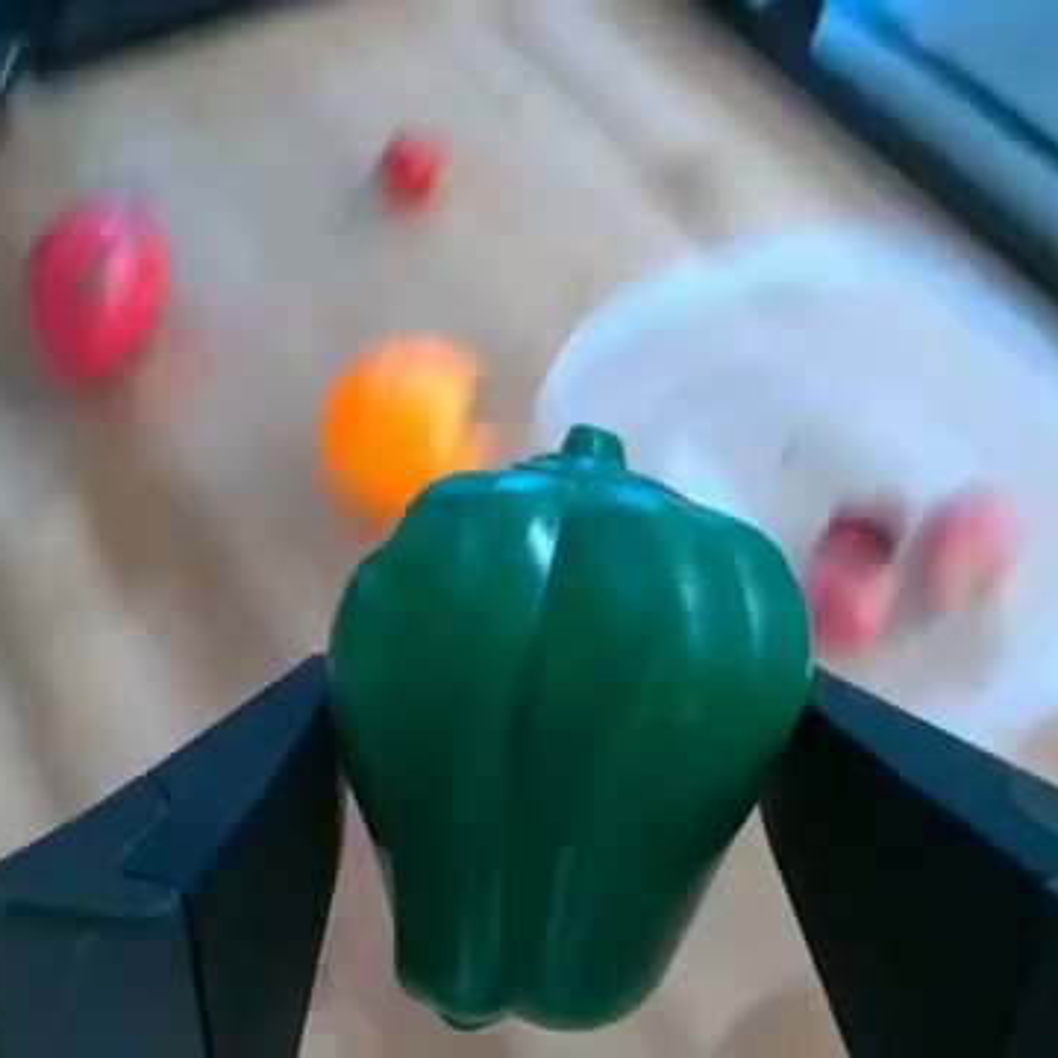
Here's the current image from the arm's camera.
**Suppose the frame were flipped horizontally; would the orange fruit at pixel (404, 439) then be rightward of the green pepper at pixel (574, 630)?**
yes

**Of the green pepper at pixel (574, 630) and the orange fruit at pixel (404, 439), is the green pepper at pixel (574, 630) the one that isn't nearer the camera?**
no

**Ranked by vertical place in the image, with rank 1 nearest the top edge, which of the orange fruit at pixel (404, 439) or the green pepper at pixel (574, 630) has the higher-numbered rank?**
the green pepper

**In a Ken Burns effect going from the green pepper at pixel (574, 630) to the orange fruit at pixel (404, 439), does the view drift right or left?**
left

**Discarding the one that sits lower in the picture, which of the green pepper at pixel (574, 630) or the orange fruit at pixel (404, 439) is kept?**
the orange fruit

